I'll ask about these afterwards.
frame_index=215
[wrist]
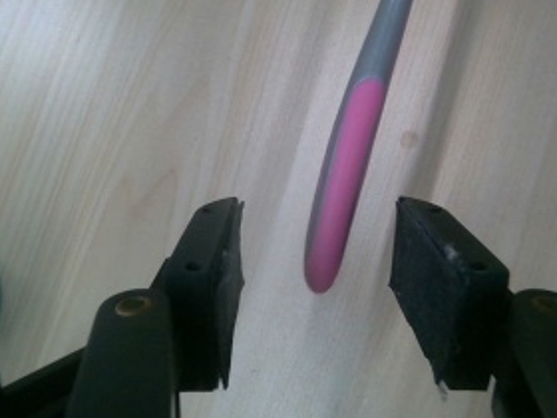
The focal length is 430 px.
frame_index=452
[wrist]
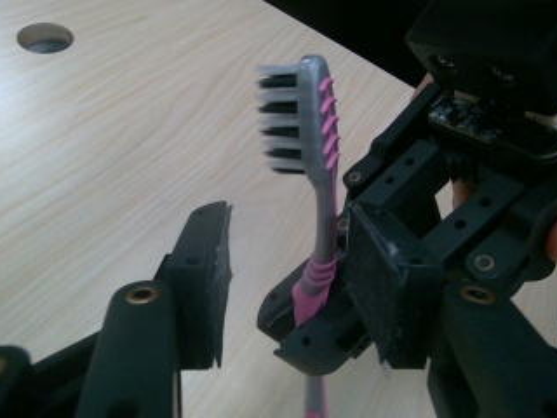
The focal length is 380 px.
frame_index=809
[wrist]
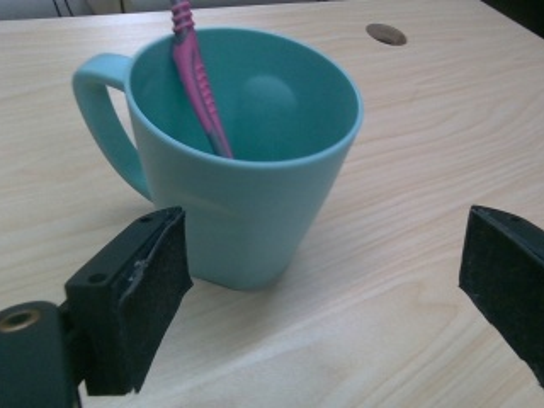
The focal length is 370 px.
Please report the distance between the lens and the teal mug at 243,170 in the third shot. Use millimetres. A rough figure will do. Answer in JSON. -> {"estimate_mm": 114}
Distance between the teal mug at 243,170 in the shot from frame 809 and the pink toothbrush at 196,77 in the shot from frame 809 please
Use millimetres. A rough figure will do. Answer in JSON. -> {"estimate_mm": 63}
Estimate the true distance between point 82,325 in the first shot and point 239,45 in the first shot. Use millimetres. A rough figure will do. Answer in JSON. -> {"estimate_mm": 136}
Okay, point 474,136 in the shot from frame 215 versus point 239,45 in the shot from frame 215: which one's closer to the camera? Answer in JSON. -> {"estimate": "point 474,136 in the shot from frame 215"}
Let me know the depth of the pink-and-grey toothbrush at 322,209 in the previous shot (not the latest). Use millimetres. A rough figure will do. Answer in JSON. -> {"estimate_mm": 118}
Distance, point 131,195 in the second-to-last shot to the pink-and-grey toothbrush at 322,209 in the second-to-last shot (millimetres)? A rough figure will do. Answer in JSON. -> {"estimate_mm": 205}
